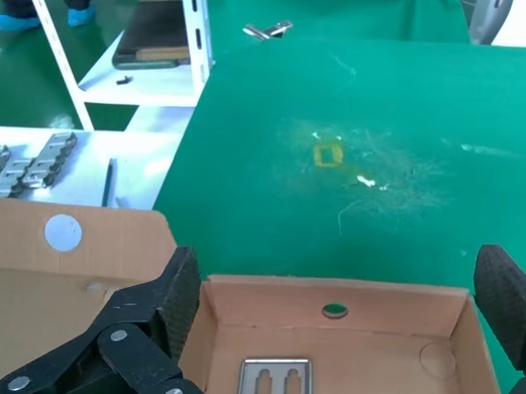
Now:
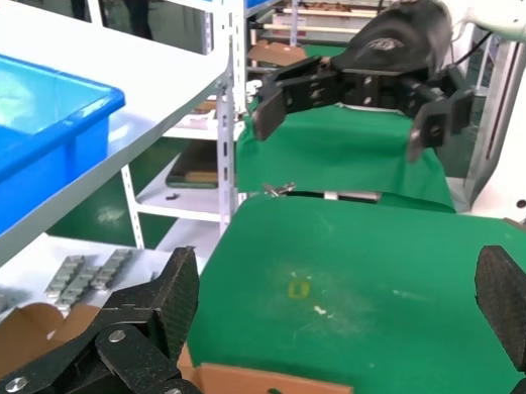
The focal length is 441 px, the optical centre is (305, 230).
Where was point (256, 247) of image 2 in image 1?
[254, 103]
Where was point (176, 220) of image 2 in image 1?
[136, 109]
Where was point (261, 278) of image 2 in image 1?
[271, 144]
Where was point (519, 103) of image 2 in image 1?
out of view
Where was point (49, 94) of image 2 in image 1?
out of view
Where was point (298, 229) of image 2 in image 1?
[308, 77]
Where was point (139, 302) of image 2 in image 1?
on the gripper
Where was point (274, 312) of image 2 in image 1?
[300, 189]
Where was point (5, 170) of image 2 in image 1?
out of view
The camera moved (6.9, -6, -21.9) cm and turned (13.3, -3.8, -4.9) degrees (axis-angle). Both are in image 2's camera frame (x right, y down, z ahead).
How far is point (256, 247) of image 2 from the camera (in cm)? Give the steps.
In image 1: (254, 103)
Lens distortion: small
Corrected for the turn = (254, 103) rotated by (-13.3, 3.8, 4.9) degrees = (291, 206)
Shift in y = 206 − 247 = -41 px
Pixels from centre = 206 − 230 = -24 px
Depth = (focal length × move down − pixels from centre × move ahead) ÷ shift = (441 × (-6) − (-24) × (-21.9)) ÷ (-41) = (-2646 − 525.6) ÷ (-41) = -3171.6 ÷ (-41) = 77.4 cm
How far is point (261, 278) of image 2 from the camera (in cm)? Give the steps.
In image 1: (271, 144)
Lens distortion: small
Corrected for the turn = (271, 144) rotated by (-13.3, 3.8, 4.9) degrees = (304, 246)
Shift in x = 304 − 261 = 43 px
Pixels from centre = 304 − 305 = -1 px
Depth = (focal length × move right − pixels from centre × move ahead) ÷ shift = (441 × 6.9 − (-1) × (-21.9)) ÷ 43 = (3042.9 − 21.9) ÷ 43 = 3021 ÷ 43 = 70.3 cm
